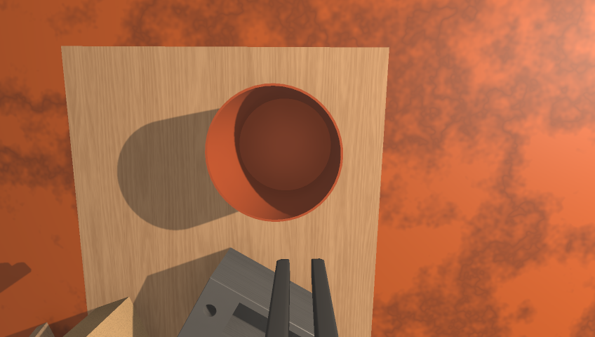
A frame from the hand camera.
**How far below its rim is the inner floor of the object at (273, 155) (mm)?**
84 millimeters

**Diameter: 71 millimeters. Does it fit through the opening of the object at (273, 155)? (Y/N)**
Y

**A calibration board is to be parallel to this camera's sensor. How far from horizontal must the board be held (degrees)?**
10°

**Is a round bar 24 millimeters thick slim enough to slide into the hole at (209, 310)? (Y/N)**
N

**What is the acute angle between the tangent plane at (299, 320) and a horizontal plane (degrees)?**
90°

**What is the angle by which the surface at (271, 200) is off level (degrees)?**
86°

